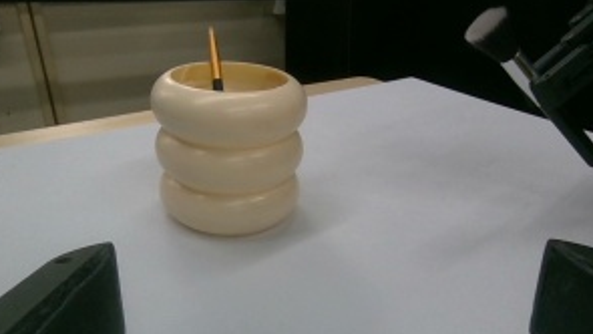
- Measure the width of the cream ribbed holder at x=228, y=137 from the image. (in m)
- 0.096m
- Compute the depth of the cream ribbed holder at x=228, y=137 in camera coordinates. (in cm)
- 26.0cm
